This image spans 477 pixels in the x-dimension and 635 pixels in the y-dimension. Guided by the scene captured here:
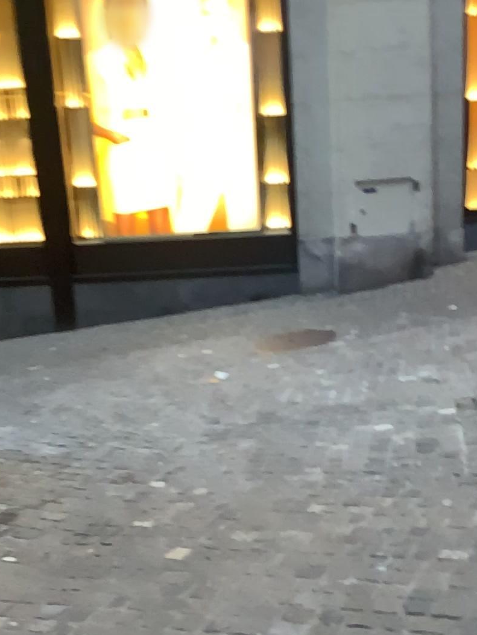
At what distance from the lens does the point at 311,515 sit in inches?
144

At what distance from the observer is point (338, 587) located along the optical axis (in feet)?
9.67

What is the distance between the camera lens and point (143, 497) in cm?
413

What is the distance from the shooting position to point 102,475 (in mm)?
4508

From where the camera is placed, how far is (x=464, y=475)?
3.94 metres

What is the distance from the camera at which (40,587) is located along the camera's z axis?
3234 millimetres
